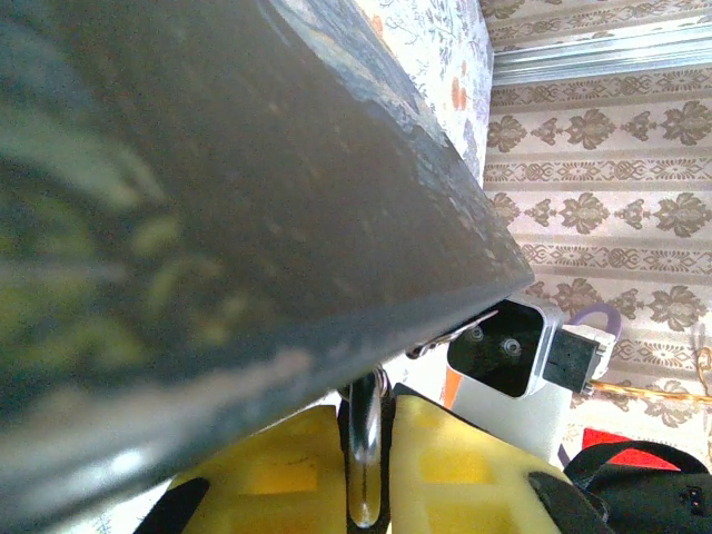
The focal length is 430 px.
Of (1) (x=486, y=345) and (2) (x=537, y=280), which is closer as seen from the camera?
(1) (x=486, y=345)

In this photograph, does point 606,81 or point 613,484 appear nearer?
point 613,484

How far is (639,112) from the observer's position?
0.686 metres

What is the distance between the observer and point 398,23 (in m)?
0.363

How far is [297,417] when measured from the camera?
8.4 cm

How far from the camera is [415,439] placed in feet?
0.242

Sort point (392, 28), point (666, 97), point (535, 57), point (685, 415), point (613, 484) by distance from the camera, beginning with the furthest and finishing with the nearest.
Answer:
point (535, 57) > point (666, 97) > point (685, 415) > point (392, 28) > point (613, 484)

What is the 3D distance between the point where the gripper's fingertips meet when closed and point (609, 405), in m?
0.713

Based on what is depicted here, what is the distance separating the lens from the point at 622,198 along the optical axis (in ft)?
2.251

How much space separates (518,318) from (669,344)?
2.006ft

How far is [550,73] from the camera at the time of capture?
73.9 cm

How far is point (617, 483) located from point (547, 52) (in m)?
0.717

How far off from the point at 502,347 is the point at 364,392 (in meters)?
0.135

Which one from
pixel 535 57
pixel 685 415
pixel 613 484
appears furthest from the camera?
pixel 535 57

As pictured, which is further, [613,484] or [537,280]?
[537,280]

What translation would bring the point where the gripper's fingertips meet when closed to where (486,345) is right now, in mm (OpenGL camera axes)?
(55, 0, -99)

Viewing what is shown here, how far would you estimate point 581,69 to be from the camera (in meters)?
0.717

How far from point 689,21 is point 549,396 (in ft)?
2.387

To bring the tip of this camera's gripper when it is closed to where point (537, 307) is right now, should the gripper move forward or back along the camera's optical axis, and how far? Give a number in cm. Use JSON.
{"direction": "forward", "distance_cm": 8.8}

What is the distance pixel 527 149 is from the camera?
2.478ft

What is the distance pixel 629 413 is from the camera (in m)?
0.654

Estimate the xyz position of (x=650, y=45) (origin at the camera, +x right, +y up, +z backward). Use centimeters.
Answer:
(45.1, 34.6, -66.6)

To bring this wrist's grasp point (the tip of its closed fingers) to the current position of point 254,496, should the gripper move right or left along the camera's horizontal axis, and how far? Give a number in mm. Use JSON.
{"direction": "left", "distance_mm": 17}

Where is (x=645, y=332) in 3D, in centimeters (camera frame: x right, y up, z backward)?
(43.7, -9.8, -65.6)

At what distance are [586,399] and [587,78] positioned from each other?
53.0 centimetres

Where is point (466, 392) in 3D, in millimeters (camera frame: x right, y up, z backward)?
(52, -61, -212)

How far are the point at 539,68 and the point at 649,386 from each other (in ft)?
1.792
